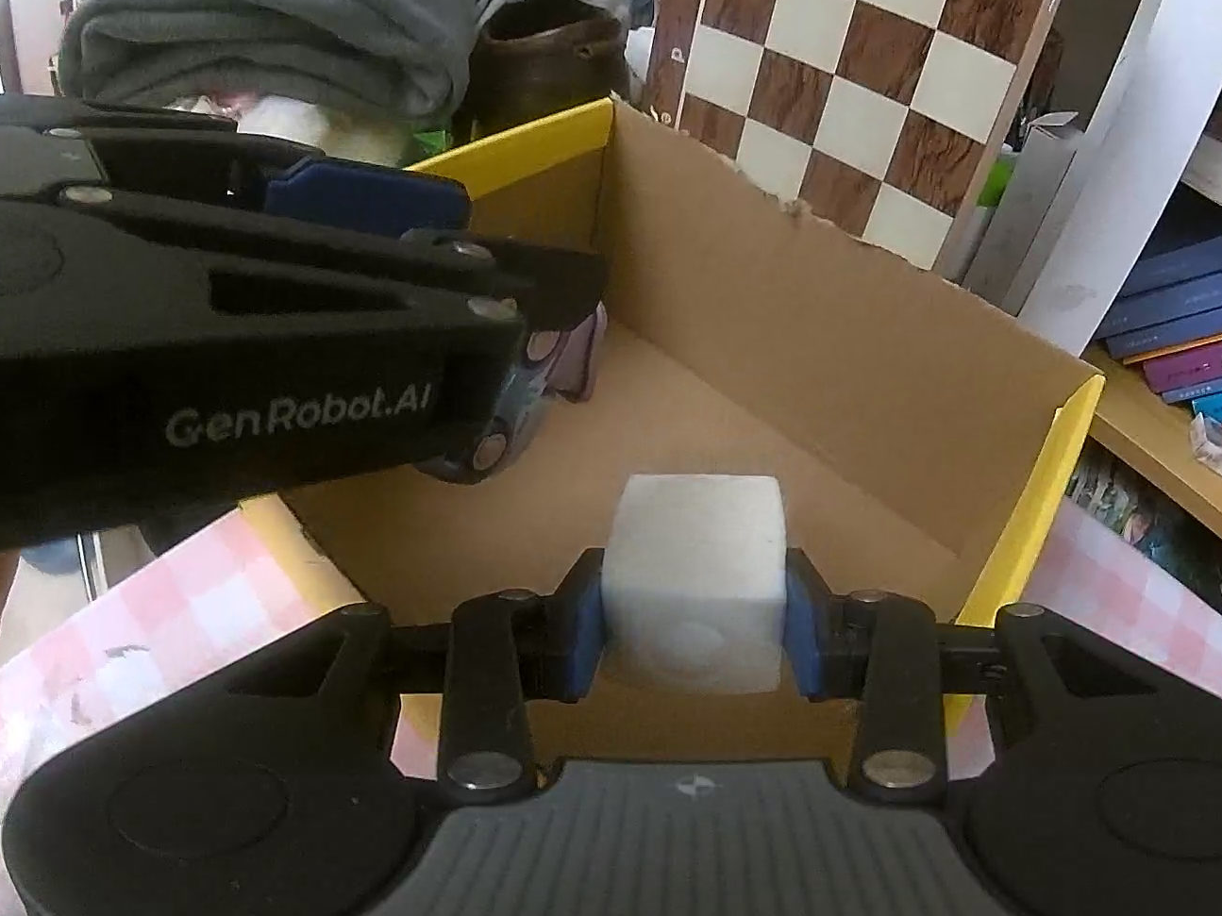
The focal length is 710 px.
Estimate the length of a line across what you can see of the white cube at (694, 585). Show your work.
True span ≈ 4.4 cm
Endpoints: (694, 474), (694, 692)
Span in pixels = 692 − 474 = 218 px
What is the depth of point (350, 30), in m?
0.25
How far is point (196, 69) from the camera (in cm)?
23.3
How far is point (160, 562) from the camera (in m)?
0.22
